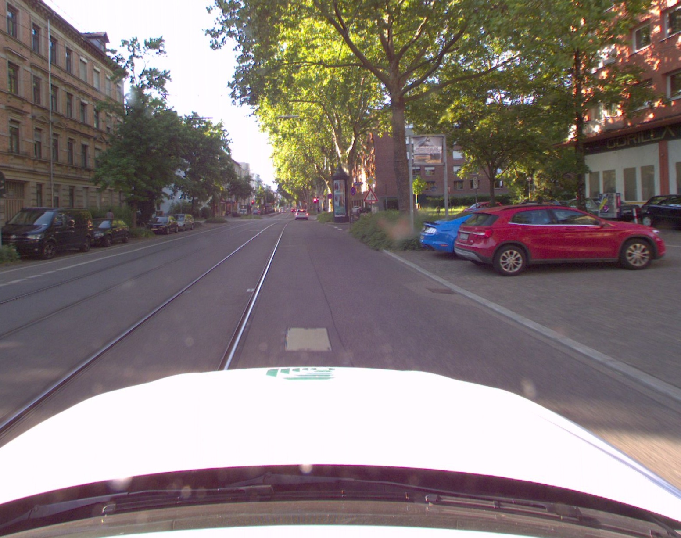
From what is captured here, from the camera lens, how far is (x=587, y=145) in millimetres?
25297

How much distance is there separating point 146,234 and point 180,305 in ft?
76.4

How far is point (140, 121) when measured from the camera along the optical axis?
24.8 meters

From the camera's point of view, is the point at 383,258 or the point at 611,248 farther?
the point at 383,258

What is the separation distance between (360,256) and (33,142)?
23466mm

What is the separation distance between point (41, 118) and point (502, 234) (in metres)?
28.5

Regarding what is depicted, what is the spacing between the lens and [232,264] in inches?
457

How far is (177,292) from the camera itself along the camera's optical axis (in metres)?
7.81

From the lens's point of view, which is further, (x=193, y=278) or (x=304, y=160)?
(x=304, y=160)

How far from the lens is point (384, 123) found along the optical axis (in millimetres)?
37273

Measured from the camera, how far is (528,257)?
9.84m

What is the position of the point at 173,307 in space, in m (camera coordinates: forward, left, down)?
(6.59, 2.65, 0.60)

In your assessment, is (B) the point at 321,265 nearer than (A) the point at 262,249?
Yes

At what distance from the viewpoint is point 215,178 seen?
5279 centimetres

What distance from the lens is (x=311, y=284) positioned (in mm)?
8642

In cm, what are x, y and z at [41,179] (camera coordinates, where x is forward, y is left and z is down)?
(2501, 1937, -556)

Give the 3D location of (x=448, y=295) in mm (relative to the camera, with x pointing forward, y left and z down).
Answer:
(8171, -1907, 424)

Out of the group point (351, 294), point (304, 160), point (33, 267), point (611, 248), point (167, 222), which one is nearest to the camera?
point (351, 294)

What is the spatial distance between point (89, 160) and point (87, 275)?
26.9 meters

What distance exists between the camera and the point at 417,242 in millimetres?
14896

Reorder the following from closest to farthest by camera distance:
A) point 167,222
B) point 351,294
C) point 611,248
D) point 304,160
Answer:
point 351,294
point 611,248
point 167,222
point 304,160

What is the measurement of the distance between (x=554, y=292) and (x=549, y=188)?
66987 millimetres

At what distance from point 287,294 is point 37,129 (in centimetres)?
2680
